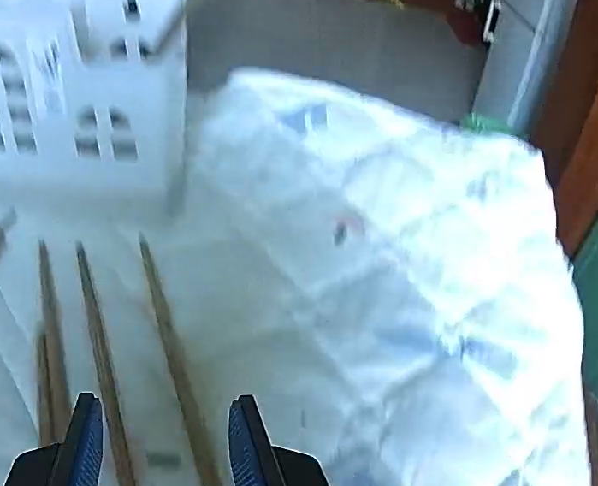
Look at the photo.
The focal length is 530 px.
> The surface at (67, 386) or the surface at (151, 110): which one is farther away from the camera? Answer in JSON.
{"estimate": "surface at (151, 110)"}
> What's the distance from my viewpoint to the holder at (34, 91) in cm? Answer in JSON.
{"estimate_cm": 25.2}
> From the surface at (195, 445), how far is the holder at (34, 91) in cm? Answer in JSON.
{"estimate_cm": 20.3}
